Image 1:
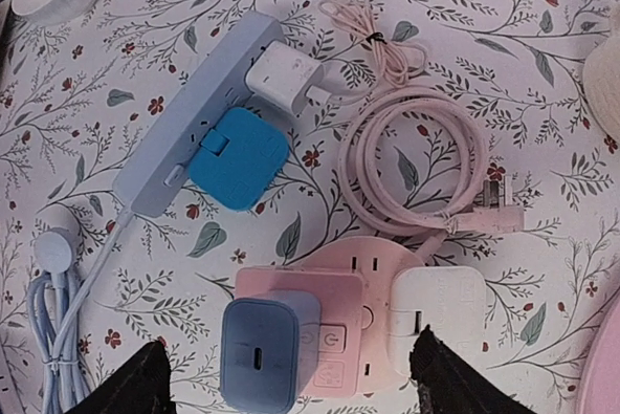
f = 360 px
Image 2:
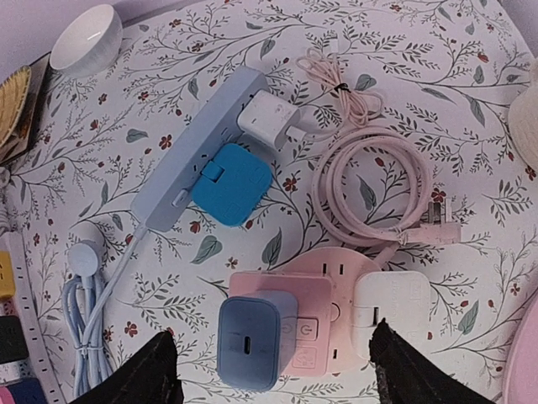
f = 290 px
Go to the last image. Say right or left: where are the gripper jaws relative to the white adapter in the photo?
left
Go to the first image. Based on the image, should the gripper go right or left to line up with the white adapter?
right
